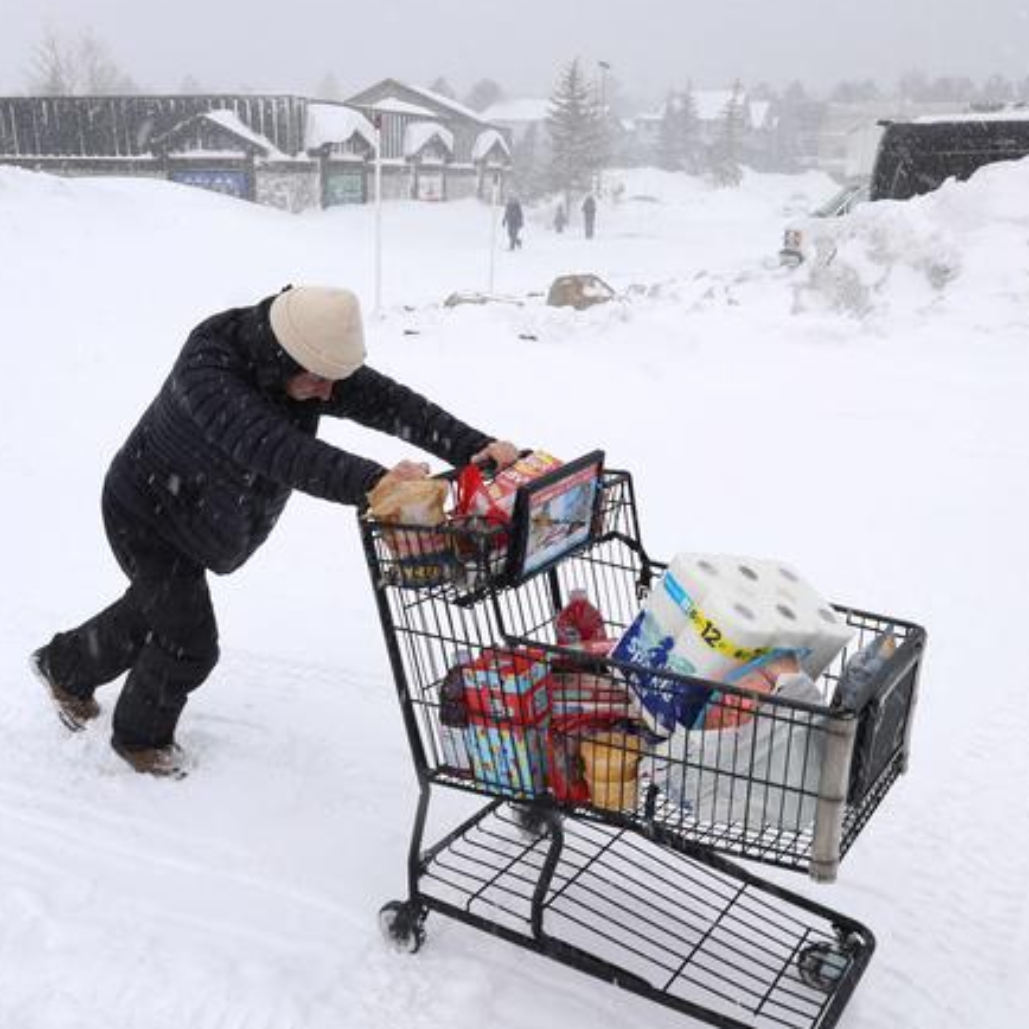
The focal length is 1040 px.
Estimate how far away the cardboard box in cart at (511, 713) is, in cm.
255.7
